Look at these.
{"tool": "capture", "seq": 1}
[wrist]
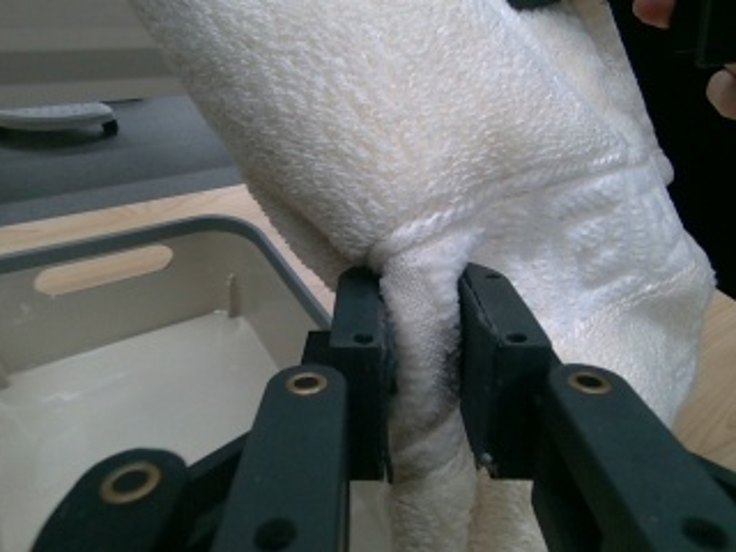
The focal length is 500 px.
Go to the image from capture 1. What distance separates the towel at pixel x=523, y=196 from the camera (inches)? 4.4 inches
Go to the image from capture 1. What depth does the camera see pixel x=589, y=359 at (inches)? 4.6 inches
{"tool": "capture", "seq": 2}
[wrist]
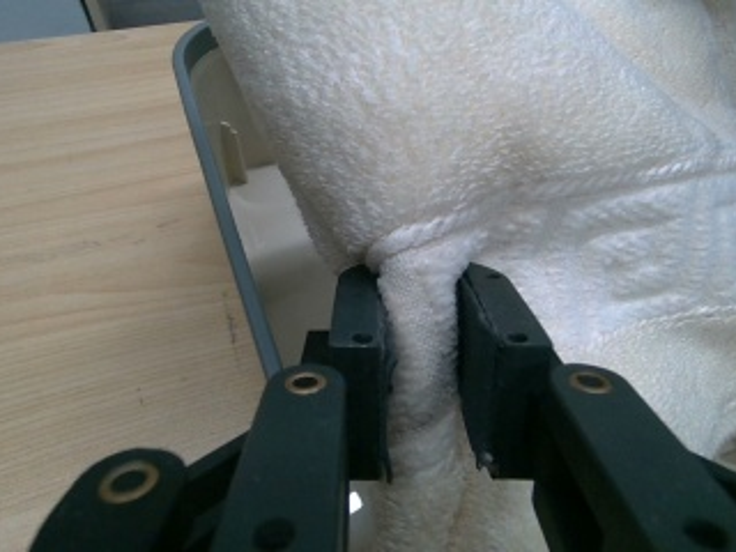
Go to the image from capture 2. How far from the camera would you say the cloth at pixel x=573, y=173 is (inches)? 4.3 inches
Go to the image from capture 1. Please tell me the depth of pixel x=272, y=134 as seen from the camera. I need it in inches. 3.5 inches
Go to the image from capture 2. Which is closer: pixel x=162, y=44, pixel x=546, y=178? pixel x=546, y=178
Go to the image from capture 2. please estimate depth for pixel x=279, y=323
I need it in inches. 9.1 inches
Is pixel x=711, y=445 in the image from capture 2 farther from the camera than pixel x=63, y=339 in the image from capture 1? no
